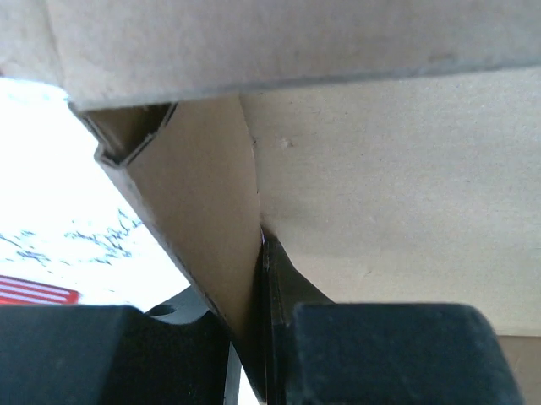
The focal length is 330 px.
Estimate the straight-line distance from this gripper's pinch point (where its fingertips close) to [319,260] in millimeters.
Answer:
33

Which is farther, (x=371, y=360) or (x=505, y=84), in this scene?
(x=505, y=84)

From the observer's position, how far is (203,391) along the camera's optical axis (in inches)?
2.55

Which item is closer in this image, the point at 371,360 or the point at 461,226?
the point at 371,360

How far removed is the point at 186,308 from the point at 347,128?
7.9 cm

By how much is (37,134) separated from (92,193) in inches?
1.21

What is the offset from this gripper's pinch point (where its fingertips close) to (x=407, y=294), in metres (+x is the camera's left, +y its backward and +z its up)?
(-0.078, -0.026, -0.028)

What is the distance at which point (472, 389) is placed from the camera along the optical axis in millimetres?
29

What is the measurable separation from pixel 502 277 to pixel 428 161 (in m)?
0.083

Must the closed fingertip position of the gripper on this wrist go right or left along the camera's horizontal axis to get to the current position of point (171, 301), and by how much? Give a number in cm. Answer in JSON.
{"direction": "left", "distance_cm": 1.8}

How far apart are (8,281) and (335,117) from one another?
188mm

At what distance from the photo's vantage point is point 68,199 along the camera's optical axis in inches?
5.73

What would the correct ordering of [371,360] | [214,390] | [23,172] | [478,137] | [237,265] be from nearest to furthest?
1. [371,360]
2. [214,390]
3. [237,265]
4. [478,137]
5. [23,172]

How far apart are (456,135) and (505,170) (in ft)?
0.087

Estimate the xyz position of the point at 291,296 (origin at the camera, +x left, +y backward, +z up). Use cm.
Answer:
(-0.4, -8.4, -2.3)

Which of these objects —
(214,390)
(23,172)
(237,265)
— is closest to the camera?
(214,390)

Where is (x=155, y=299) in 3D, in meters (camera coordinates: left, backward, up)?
(0.068, -0.189, -0.053)

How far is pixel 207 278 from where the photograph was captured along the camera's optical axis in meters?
0.072

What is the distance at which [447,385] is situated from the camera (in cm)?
2.9

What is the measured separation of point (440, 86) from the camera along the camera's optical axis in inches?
4.08

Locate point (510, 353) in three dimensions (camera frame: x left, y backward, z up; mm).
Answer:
(-135, -188, -84)

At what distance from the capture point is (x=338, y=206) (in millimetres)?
139

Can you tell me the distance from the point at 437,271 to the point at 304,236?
0.226 ft

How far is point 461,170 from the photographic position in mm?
123

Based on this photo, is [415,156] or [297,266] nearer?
[415,156]

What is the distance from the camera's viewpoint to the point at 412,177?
127mm

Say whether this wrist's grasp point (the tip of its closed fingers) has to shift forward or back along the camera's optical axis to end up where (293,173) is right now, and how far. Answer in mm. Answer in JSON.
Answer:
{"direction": "back", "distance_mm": 19}
